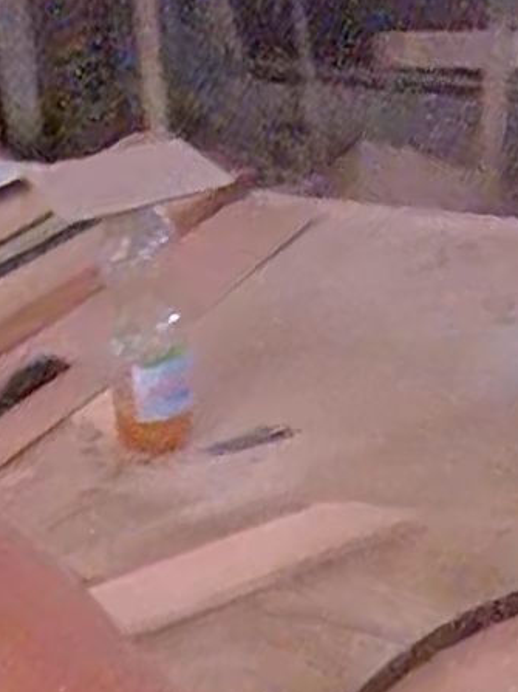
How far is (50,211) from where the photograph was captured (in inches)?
32.23

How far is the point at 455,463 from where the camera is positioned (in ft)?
2.866

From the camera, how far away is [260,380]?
3.111ft

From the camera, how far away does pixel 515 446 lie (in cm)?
84.1

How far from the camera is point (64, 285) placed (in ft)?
2.817

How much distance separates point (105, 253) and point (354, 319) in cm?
23.4

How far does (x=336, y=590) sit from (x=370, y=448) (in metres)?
0.216

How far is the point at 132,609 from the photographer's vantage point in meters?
0.815

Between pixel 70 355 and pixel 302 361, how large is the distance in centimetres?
20.7

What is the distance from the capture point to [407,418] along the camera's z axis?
35.21 inches

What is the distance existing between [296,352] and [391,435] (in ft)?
0.383

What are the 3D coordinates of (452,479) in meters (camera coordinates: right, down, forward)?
(0.165, 0.113, 0.873)

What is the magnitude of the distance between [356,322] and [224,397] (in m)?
0.142

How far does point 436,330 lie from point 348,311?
0.089 meters

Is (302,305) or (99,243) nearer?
(99,243)

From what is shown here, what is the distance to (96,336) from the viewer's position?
0.863m

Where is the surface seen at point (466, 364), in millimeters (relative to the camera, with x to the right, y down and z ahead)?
(173, 16, 854)

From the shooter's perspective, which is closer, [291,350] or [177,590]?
[177,590]

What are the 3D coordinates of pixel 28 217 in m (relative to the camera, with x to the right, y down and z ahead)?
(-0.188, -0.105, 0.845)

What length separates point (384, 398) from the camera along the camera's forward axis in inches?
35.58

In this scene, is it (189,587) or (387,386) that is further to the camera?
(387,386)
